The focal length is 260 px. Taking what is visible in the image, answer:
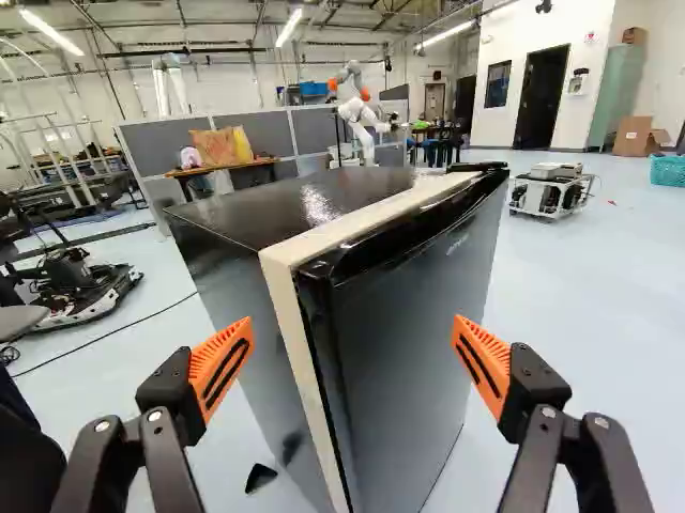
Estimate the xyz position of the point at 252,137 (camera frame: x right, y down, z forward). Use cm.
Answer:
(-108.2, -139.7, 273.9)

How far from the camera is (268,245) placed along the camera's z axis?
23.1 cm

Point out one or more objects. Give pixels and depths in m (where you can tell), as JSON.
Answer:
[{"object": "pale strip", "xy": [343, 229], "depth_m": 0.245}, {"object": "black cap", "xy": [480, 166]}, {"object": "door", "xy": [419, 331], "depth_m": 0.326}]

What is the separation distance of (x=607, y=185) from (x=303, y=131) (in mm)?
3817

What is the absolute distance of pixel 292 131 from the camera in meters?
2.953

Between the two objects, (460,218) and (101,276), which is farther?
(101,276)

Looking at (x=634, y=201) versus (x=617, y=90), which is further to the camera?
(x=617, y=90)

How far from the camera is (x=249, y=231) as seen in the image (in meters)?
0.271

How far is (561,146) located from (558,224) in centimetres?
502.8

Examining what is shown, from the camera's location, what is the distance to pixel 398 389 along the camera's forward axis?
32.4 cm

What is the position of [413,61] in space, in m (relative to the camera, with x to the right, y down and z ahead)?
(1.695, -5.718, 7.021)

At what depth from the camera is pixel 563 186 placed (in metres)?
2.195

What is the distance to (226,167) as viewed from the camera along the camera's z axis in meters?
2.250

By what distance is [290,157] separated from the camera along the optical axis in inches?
121.96

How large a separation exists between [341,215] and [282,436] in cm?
47.9

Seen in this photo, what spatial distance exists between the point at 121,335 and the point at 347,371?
183.1 cm

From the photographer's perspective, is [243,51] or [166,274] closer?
[166,274]

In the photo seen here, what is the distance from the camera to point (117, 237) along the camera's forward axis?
131.22 inches
